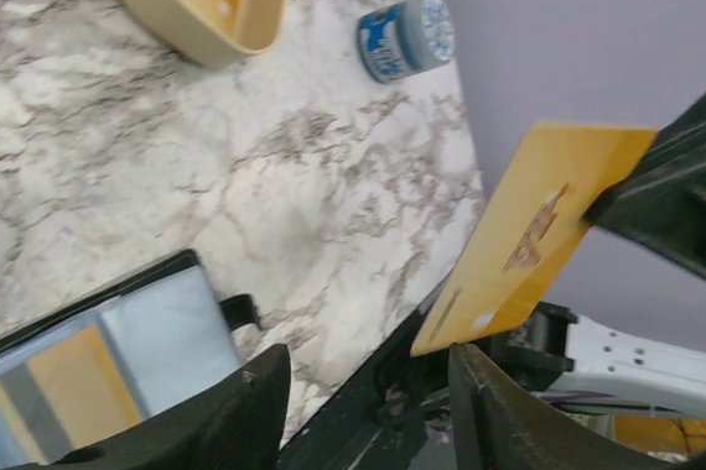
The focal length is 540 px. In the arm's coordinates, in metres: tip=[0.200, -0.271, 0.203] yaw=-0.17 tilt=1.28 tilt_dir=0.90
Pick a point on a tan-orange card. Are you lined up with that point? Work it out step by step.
Tan-orange card: at (574, 157)
Going straight down, the gripper lands at: (39, 354)
Offset right in the image: about 0.019 m
Offset up in the image: about 0.052 m
Image right, in the arm's axes = (cos(yaw), sin(yaw)) = (cos(-0.17), sin(-0.17)) = (0.986, -0.169)
Image up, in the arm's axes = (-sin(yaw), cos(yaw)) = (0.169, 0.986)
Move = offset right * image right + offset up * image up = 0.019 * (0.986, -0.169) + 0.052 * (0.169, 0.986) = (0.028, 0.048) m
Goal = tip + move = (0.200, -0.271) + (0.028, 0.048) = (0.228, -0.223) m
Length of the move = sqrt(0.028^2 + 0.048^2) = 0.056 m
Lined up (within 0.02 m)? 0.056 >= 0.02, so no
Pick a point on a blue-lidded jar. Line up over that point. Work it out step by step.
Blue-lidded jar: at (406, 34)
Going straight down, the gripper lands at: (39, 354)
Offset right in the image: about 0.258 m
Offset up in the image: about 0.282 m
Image right, in the arm's axes = (cos(yaw), sin(yaw)) = (cos(-0.17), sin(-0.17)) = (0.986, -0.169)
Image up, in the arm's axes = (-sin(yaw), cos(yaw)) = (0.169, 0.986)
Move = offset right * image right + offset up * image up = 0.258 * (0.986, -0.169) + 0.282 * (0.169, 0.986) = (0.302, 0.234) m
Goal = tip + move = (0.200, -0.271) + (0.302, 0.234) = (0.502, -0.037) m
Length of the move = sqrt(0.302^2 + 0.234^2) = 0.382 m
Lined up before moving (within 0.02 m)? 0.382 >= 0.02, so no
